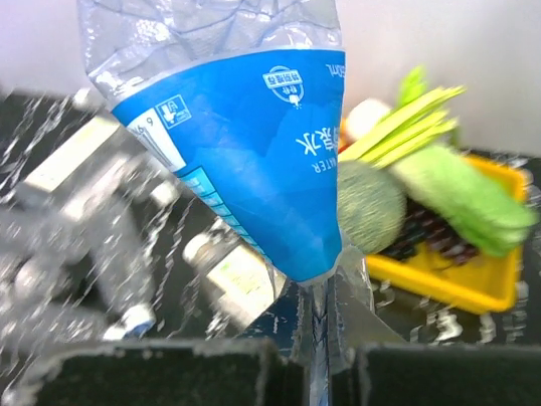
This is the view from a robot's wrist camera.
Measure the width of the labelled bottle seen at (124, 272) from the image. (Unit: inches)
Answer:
2.8 in
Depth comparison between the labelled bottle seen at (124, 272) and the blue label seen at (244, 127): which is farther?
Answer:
the labelled bottle
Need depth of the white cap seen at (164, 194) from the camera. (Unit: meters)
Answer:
0.593 m
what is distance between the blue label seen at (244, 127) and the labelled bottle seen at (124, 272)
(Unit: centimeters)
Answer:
54.2 cm
